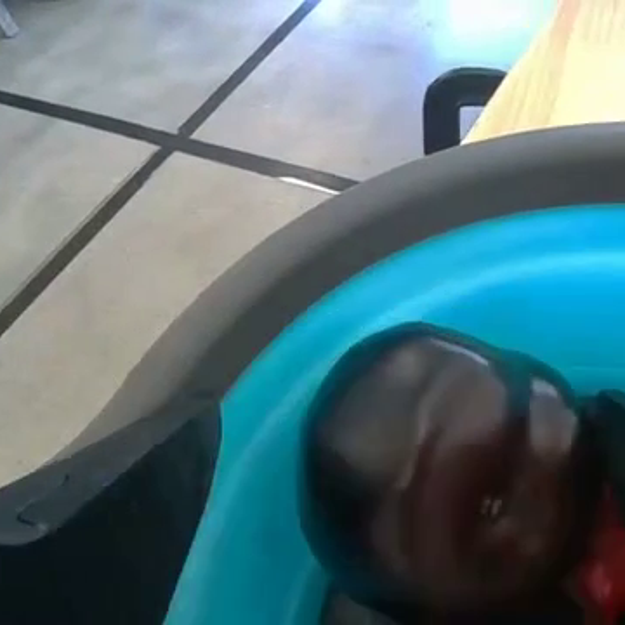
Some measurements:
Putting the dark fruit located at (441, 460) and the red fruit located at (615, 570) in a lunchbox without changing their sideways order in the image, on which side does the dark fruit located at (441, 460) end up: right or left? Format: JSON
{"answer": "left"}
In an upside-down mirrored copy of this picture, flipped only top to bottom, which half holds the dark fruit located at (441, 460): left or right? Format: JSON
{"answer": "right"}
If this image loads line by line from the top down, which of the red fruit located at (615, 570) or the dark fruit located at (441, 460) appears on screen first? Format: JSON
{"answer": "the dark fruit"}
